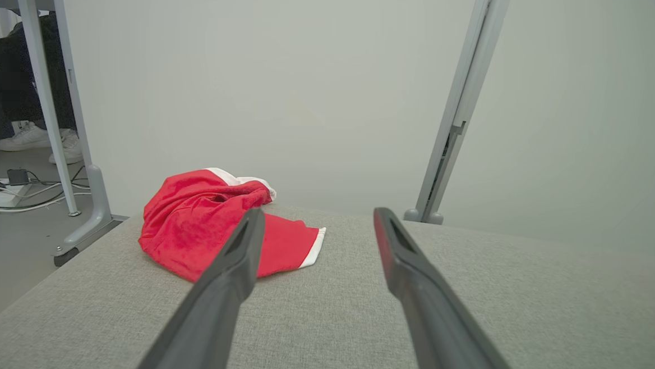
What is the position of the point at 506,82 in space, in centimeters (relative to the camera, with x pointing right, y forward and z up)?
(44.1, 68.1, 25.1)

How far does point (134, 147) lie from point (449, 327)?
0.969m

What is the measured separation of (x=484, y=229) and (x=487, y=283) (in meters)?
0.595

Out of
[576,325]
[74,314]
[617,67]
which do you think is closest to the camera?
[74,314]

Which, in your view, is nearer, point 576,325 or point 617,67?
point 576,325

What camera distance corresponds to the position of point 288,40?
67.9 cm

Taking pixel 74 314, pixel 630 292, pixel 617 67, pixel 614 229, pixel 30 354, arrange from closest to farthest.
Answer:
pixel 30 354 < pixel 74 314 < pixel 630 292 < pixel 617 67 < pixel 614 229

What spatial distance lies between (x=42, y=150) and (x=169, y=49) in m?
1.607

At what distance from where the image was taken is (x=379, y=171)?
793 millimetres

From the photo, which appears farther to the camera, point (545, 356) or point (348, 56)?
point (348, 56)

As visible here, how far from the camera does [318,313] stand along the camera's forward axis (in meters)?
0.254

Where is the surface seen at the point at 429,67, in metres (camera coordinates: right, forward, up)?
(0.251, 0.685, 0.286)

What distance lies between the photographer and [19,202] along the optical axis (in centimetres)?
108.4

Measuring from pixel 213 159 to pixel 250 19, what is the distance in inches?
15.05

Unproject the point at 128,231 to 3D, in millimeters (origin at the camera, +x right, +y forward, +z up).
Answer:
(-277, 370, -65)

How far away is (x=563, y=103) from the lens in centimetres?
68.8

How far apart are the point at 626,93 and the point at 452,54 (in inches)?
18.12

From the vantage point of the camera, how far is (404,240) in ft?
0.288

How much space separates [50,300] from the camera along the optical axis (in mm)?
243

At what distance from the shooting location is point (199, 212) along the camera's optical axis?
1.051 feet

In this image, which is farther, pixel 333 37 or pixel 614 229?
pixel 614 229

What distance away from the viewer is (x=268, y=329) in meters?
0.233

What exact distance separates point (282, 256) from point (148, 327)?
0.138 metres
